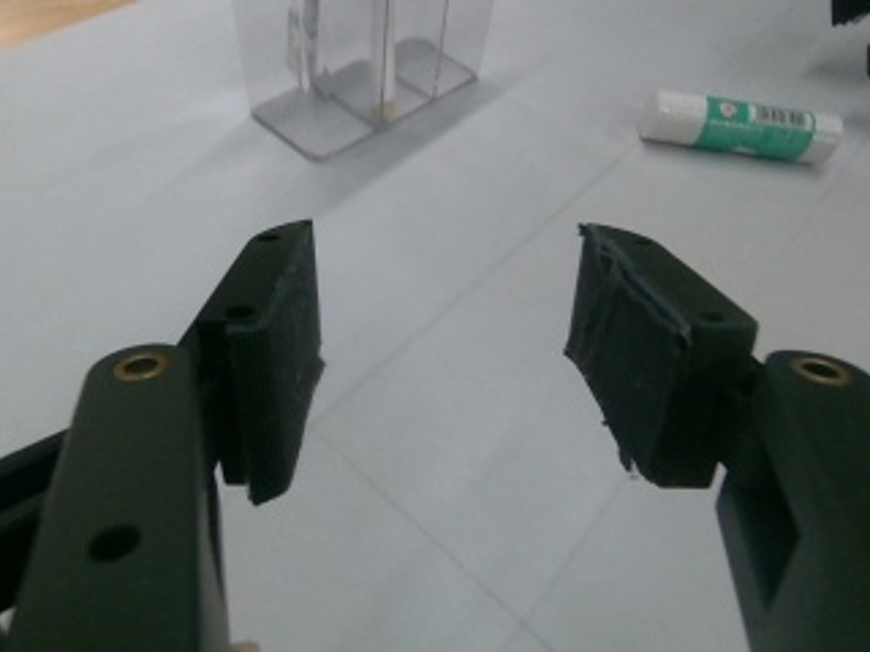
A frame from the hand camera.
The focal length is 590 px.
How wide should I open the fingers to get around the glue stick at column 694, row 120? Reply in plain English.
0.9 inches wide.
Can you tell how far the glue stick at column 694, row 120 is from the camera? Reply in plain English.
11.8 inches.
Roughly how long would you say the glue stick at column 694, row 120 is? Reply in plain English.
My estimate is 3.8 inches.
